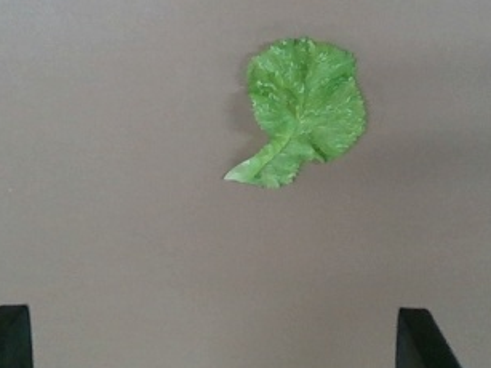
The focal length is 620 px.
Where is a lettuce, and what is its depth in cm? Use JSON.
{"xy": [303, 87], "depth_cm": 61.1}
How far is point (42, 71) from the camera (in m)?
0.60
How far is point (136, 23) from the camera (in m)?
0.60
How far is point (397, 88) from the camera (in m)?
0.62
